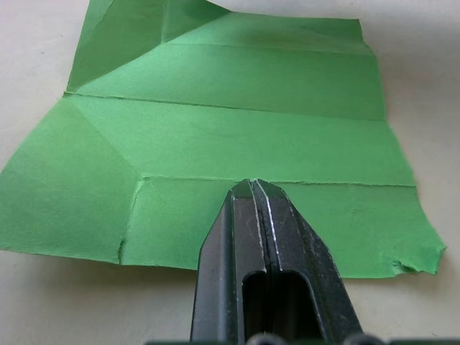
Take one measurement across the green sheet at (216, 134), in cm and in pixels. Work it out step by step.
Real span: about 14.7 cm
Edge pixels: (37, 125), (397, 145)
Span in the image = sqrt((397 - 37)^2 + (145 - 125)^2) = 361 px
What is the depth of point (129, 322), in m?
0.080
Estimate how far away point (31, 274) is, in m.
0.082
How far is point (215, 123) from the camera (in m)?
0.122
